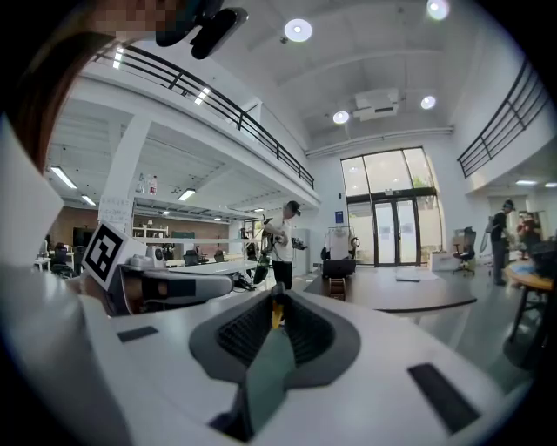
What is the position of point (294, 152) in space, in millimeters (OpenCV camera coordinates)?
(489, -2419, 4146)

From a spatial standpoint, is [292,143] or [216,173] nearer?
[216,173]

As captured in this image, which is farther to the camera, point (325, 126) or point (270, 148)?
point (325, 126)

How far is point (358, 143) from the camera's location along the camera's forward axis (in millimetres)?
4025

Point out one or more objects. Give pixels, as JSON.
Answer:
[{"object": "yellow knife", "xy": [277, 314]}]

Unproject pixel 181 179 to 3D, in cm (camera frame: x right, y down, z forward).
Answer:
(-219.1, -96.0, 244.6)

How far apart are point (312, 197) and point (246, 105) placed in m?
3.467

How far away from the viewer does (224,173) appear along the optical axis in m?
2.207

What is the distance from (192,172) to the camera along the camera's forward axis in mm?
2293

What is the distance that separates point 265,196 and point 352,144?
3773 millimetres

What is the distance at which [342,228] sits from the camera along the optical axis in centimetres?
431.7

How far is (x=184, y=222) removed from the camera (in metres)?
5.084

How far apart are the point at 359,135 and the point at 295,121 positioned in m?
2.463

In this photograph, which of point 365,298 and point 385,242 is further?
point 385,242

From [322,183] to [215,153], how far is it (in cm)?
420.3

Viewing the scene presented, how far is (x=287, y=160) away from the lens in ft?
11.510

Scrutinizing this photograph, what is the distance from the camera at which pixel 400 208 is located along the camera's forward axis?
11.768 feet

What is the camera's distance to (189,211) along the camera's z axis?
1715 mm
